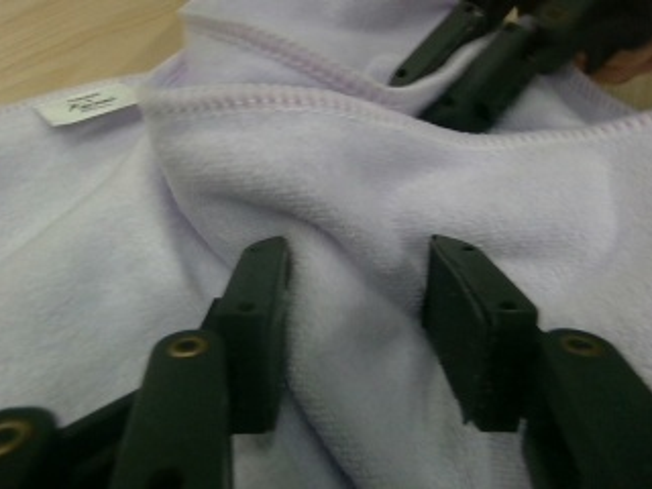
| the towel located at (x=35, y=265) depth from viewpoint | 9.4 centimetres |
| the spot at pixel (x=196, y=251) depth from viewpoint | 10.8 centimetres |
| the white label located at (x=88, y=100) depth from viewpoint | 14.6 centimetres |
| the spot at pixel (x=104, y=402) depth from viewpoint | 8.7 centimetres |
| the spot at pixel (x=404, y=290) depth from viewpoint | 9.8 centimetres |
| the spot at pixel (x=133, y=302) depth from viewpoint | 9.7 centimetres |
